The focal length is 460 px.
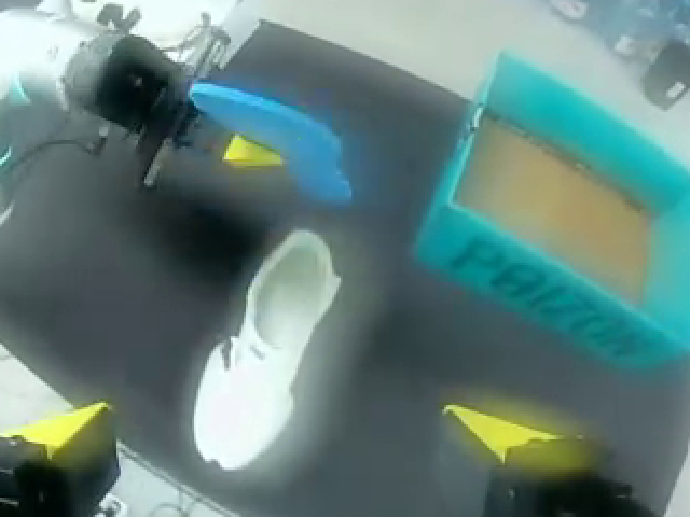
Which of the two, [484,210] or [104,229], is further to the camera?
[484,210]

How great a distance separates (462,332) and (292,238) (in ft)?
0.874

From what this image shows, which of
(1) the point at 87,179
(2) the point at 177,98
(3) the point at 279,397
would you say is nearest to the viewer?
(2) the point at 177,98

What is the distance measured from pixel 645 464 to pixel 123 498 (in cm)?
119.4

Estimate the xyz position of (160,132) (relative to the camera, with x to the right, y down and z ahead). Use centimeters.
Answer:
(-13.9, -9.7, 31.9)

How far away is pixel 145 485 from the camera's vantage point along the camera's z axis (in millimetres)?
1022

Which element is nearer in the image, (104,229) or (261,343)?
(261,343)

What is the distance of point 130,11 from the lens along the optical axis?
0.644 metres

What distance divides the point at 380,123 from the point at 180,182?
1.038 ft

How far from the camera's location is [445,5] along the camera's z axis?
1.936 meters

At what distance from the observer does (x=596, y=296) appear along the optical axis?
47.5cm

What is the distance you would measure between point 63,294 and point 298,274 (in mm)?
339

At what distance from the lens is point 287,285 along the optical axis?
509 mm

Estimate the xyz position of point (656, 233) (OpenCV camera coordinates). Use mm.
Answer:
(552, -39, 662)

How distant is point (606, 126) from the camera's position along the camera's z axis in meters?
0.582

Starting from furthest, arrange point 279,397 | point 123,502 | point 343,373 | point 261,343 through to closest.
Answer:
point 123,502 → point 343,373 → point 279,397 → point 261,343

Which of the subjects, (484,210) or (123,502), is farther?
(123,502)

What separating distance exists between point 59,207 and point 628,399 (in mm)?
923

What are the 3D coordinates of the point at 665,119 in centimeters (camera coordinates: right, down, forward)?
(169.4, -69.0, 185.3)

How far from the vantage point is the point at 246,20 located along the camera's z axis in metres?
0.683

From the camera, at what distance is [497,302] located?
610 mm

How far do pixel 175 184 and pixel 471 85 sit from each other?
5.012 ft

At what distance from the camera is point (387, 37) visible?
1821 mm
